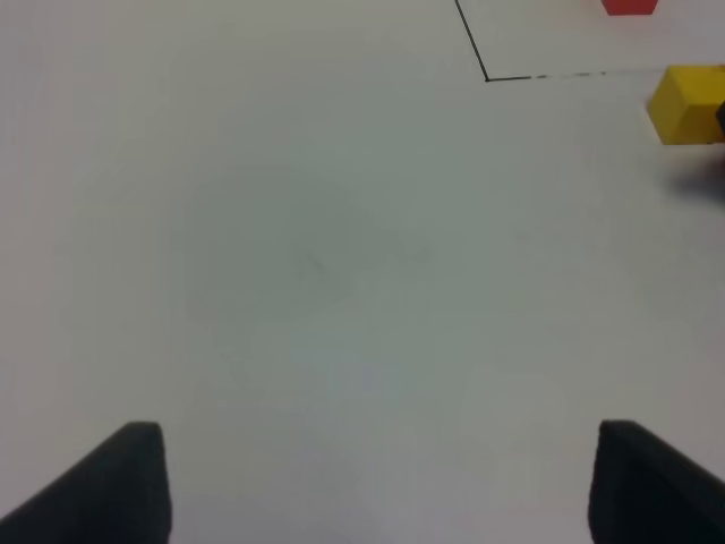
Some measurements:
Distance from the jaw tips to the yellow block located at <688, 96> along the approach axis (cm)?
approximately 37.3 cm
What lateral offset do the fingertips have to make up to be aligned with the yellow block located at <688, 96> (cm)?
right by 21.3 cm
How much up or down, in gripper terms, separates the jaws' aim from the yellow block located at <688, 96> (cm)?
up by 0.4 cm
